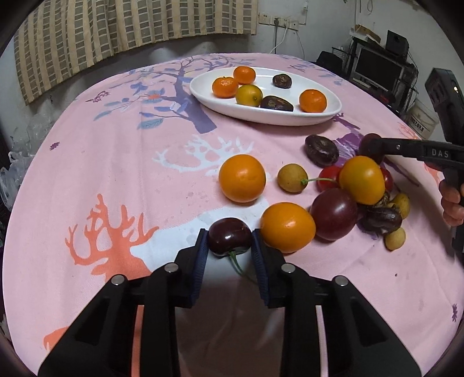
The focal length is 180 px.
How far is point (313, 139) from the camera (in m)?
0.173
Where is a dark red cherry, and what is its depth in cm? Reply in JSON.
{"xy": [230, 236], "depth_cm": 10.6}
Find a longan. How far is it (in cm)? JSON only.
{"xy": [292, 177], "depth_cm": 14.2}
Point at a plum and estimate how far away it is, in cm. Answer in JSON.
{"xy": [334, 214], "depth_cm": 10.6}
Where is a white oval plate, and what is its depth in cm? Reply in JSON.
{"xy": [290, 117], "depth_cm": 17.9}
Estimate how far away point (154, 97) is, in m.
0.285
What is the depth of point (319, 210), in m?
0.113
